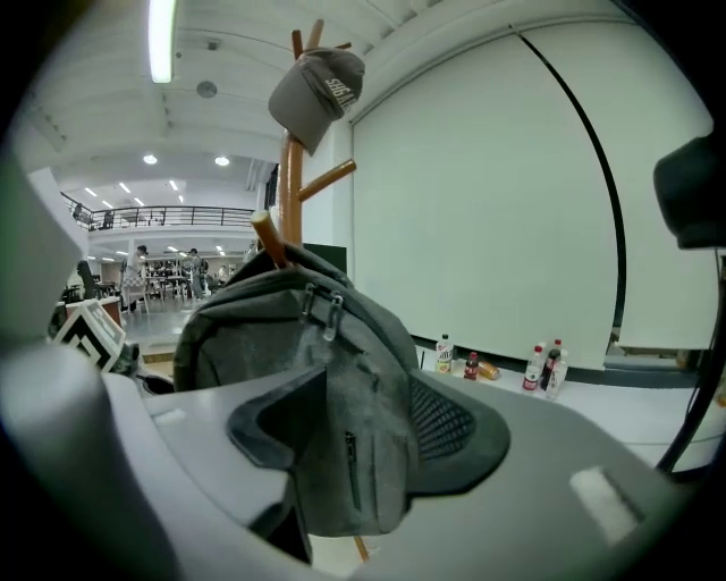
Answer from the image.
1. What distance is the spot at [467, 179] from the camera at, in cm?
76.9 centimeters
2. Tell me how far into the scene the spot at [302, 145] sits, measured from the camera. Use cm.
20.3 centimeters
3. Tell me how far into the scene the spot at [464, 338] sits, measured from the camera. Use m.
0.872 meters
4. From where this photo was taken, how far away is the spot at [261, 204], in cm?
467.2 centimeters
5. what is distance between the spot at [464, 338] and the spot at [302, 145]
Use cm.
106.2 centimeters
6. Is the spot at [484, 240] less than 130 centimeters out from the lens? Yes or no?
Yes
